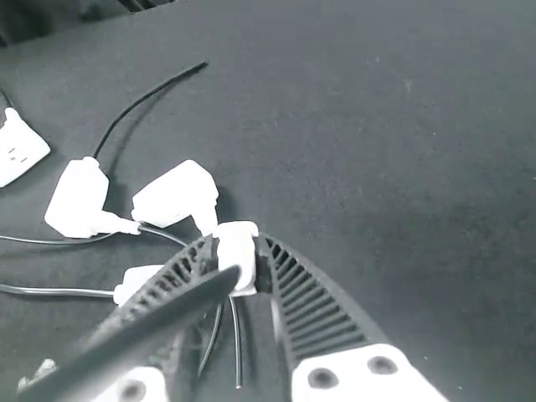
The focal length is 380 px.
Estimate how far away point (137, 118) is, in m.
0.304
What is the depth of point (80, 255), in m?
0.258
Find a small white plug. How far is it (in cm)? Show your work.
Pixel: (237, 262)
Edge pixels: (217, 261), (255, 256)
Apparent span = √((255 - 217)² + (261 - 256)²) = 38 px
Real span ≈ 1.2 cm
Depth = focal length · real span / apparent span = 380 · 1.2 / 38 = 12.0 cm
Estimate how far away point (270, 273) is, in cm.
11.2
